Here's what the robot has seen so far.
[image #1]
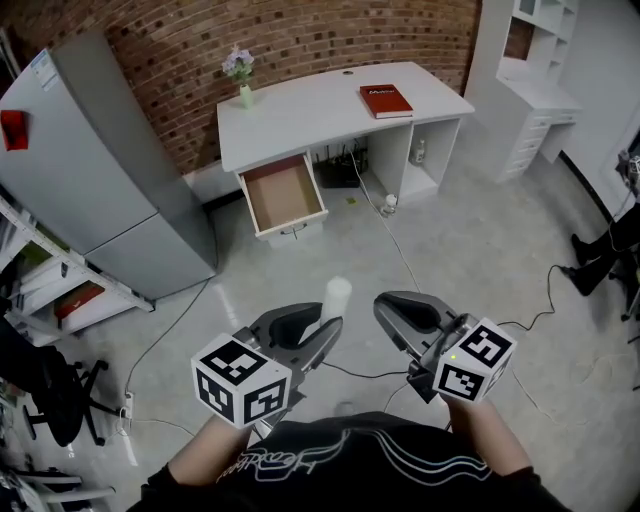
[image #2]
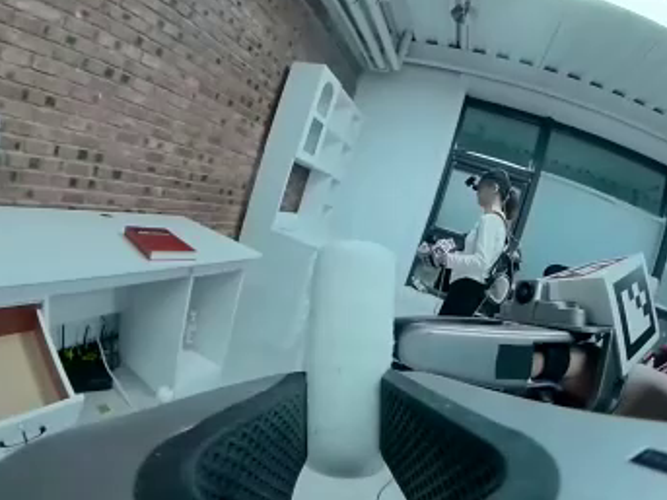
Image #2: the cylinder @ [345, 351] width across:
29 mm
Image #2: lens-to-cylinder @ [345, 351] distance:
97 mm
